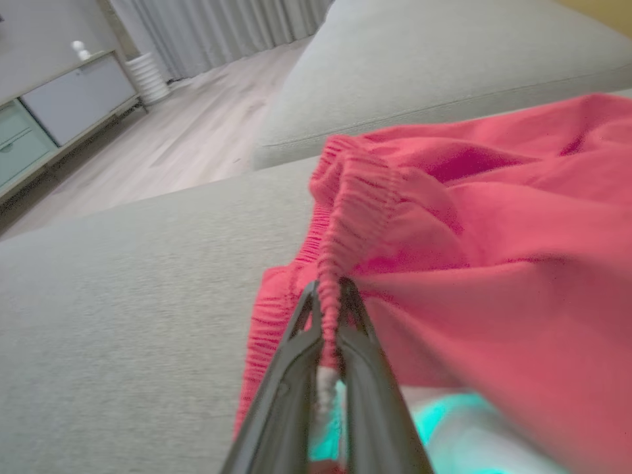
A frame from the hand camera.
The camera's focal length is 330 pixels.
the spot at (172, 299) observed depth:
0.20 m
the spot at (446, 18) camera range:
0.58 m
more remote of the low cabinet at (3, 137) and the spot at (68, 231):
the low cabinet at (3, 137)
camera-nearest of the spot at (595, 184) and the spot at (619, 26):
the spot at (595, 184)
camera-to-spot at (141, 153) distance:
1.92 m
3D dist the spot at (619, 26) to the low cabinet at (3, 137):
2.44 m
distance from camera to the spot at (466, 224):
0.14 m
